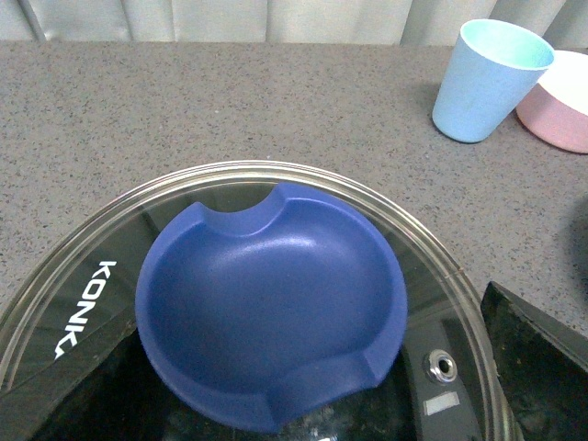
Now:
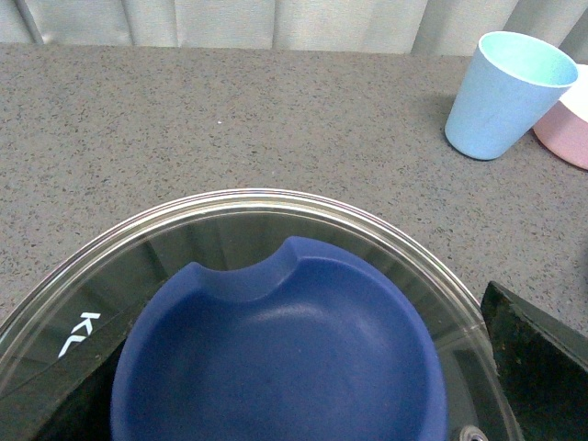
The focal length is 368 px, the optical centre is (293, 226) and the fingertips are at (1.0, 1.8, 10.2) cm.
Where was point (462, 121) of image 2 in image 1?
[448, 106]
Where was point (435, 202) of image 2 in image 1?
[423, 182]
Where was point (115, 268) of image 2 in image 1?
[118, 239]
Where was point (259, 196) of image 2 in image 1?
[254, 167]
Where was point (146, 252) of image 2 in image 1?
[146, 224]
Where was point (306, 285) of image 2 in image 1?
[294, 222]
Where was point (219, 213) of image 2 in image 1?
[215, 184]
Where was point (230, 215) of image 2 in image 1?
[226, 185]
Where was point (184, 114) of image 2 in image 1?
[182, 104]
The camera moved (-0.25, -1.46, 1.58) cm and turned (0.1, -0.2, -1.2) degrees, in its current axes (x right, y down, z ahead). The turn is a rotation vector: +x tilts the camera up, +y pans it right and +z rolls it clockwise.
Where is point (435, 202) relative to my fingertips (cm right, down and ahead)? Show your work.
Same point in image 1: (423, 182)
Lens distortion: small
Corrected for the turn = (423, 182) rotated by (-0.1, 0.2, 1.2) degrees = (425, 185)
Shift in y = 185 − 202 = -17 px
Pixels from centre = 185 − 226 = -41 px
Depth = (focal length × move down − pixels from centre × move ahead) ÷ shift = (368 × (-1.46) − (-41) × 1.58) ÷ (-17) = (-537.28 − (-64.78)) ÷ (-17) = -472.5 ÷ (-17) = 27.8 cm
Right of the camera = (x − centre x) × depth ÷ focal length = (435 − 293) × 27.8 ÷ 368 = 10.7 cm
Down from the camera = (y − centre y) × depth ÷ focal length = (202 − 226) × 27.8 ÷ 368 = -1.8 cm
From the fingertips = (right, down, depth) − fingertips = (10.7, -1.8, 27.8) − (1.0, 1.8, 10.2) = (9.7, -3.6, 17.6) cm
Between the fingers? no
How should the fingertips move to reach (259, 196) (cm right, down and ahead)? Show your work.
Same point in image 1: (254, 167)
Lens distortion: small
Corrected for the turn = (254, 167) rotated by (-0.1, 0.2, 1.2) degrees = (257, 167)
Shift in y = 167 − 196 = -29 px
Pixels from centre = 167 − 226 = -59 px
Depth = (focal length × move down − pixels from centre × move ahead) ÷ shift = (368 × (-1.46) − (-59) × 1.58) ÷ (-29) = (-537.28 − (-93.22)) ÷ (-29) = -444.06 ÷ (-29) = 15.3 cm
Right of the camera = (x − centre x) × depth ÷ focal length = (259 − 293) × 15.3 ÷ 368 = -1.4 cm
Down from the camera = (y − centre y) × depth ÷ focal length = (196 − 226) × 15.3 ÷ 368 = -1.2 cm
From the fingertips = (right, down, depth) − fingertips = (-1.4, -1.2, 15.3) − (1.0, 1.8, 10.2) = (-2.4, -3.0, 5.1) cm
Between the fingers? no
